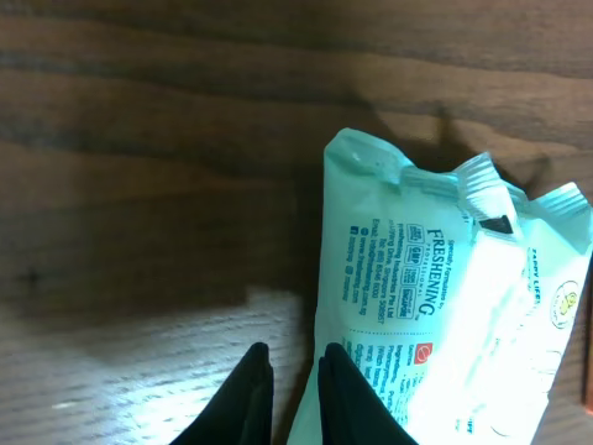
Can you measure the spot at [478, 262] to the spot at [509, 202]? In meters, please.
0.019 m.
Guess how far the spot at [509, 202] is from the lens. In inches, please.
4.3 in.
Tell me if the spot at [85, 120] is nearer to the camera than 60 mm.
No.
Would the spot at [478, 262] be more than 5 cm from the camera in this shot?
Yes.
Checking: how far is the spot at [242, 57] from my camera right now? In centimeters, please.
10.1 cm.
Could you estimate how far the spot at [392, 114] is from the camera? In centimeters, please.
11.3 cm.
